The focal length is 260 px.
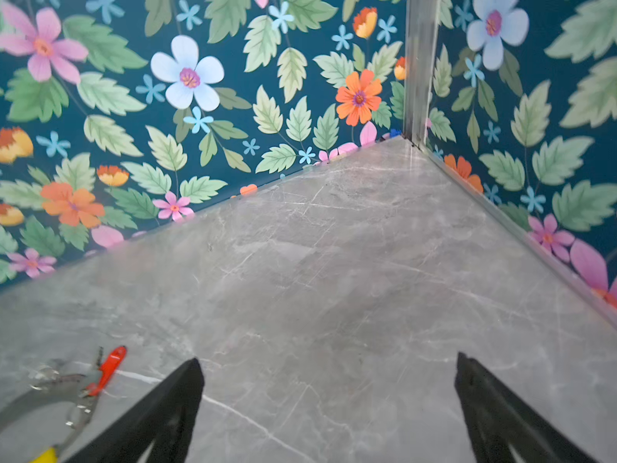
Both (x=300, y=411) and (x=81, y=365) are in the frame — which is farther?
(x=81, y=365)

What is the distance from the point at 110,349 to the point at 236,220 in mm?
218

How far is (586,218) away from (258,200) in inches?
17.15

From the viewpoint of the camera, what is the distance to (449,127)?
0.43 metres

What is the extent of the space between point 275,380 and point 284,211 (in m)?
0.23

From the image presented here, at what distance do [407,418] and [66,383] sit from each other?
38.2 cm

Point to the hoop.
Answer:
[20, 402]

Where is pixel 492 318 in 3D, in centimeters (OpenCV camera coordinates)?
(18.5, 8.2, 24.9)

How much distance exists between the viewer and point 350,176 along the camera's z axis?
0.43 m

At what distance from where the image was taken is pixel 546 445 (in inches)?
1.90

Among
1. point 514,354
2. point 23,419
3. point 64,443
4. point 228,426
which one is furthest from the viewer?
point 23,419

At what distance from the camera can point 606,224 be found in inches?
9.68

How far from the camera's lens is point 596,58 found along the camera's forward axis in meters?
0.21

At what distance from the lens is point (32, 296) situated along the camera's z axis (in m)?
0.44

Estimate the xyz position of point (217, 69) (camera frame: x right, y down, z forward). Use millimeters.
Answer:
(-128, -216, 373)

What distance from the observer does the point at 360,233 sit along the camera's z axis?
356mm

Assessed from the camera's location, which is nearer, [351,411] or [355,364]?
[351,411]

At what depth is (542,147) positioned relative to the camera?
0.28m
